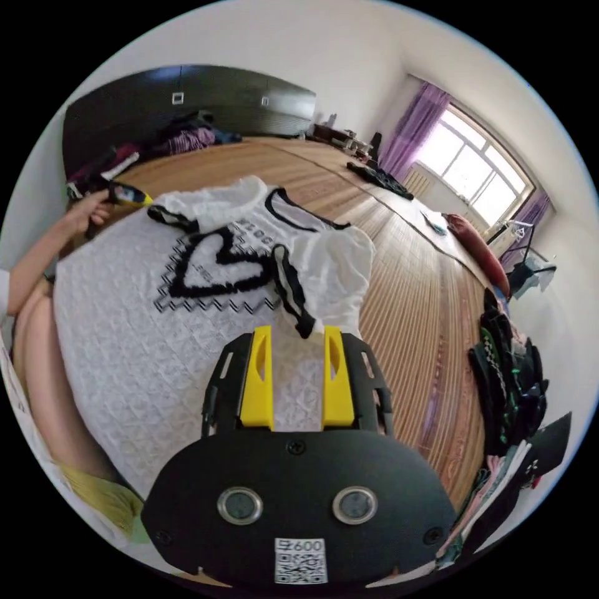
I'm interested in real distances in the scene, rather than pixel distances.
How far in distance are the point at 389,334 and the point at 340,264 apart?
18.7 centimetres

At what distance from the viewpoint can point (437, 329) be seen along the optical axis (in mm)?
385

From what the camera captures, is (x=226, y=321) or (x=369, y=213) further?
(x=369, y=213)

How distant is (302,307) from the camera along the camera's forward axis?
0.902 feet

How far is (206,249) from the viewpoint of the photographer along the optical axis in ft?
0.986

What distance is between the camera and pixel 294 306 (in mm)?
279

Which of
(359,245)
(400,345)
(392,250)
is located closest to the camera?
(400,345)

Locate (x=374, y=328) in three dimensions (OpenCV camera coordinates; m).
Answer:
(0.151, 0.042, 0.327)

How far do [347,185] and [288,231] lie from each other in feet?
1.981

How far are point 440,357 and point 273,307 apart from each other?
40.3 cm

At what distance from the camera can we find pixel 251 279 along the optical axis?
0.298 meters

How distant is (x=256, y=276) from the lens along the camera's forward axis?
0.304 m

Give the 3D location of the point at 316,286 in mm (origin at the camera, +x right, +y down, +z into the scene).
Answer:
(35, -41, 337)

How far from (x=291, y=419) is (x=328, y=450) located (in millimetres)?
197

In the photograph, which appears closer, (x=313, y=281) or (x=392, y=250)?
(x=313, y=281)

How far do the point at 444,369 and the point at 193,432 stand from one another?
49.5 cm

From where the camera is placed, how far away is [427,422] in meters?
0.239

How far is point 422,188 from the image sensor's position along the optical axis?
2986 millimetres

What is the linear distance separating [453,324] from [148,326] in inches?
27.88

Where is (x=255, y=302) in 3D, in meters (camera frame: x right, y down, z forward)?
(-0.071, -0.007, 0.281)

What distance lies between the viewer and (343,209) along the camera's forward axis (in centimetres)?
55.4

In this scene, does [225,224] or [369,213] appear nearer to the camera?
[225,224]

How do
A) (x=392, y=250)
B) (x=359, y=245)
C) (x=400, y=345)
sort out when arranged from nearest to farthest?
(x=400, y=345)
(x=359, y=245)
(x=392, y=250)
